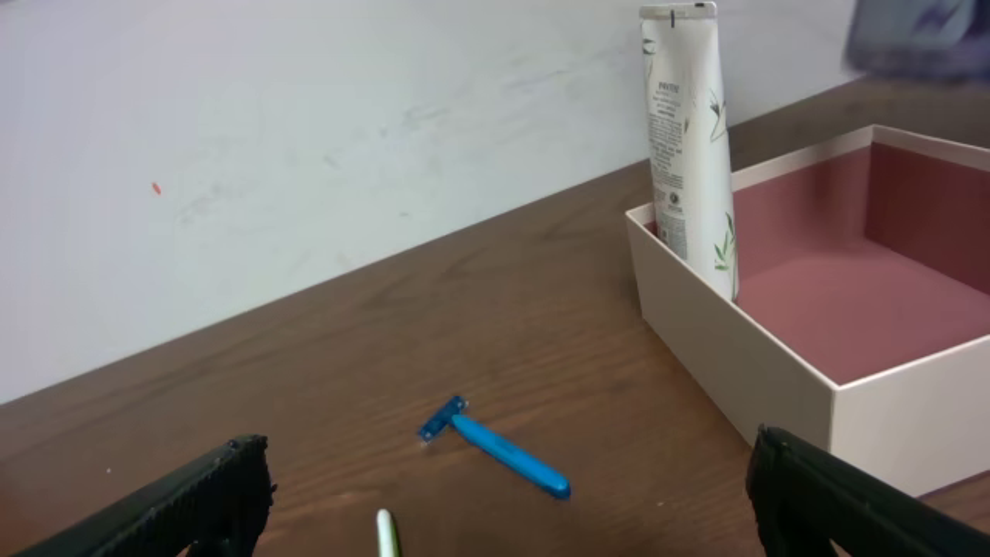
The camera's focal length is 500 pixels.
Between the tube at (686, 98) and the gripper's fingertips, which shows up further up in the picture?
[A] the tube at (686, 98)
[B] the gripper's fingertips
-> A
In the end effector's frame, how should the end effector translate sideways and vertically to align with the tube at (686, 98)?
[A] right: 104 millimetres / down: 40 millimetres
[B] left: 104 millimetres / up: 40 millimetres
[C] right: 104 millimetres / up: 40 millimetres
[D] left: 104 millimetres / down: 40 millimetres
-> C
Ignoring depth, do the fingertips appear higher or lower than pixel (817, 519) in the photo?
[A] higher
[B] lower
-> A
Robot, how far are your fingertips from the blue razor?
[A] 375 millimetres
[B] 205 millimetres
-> B
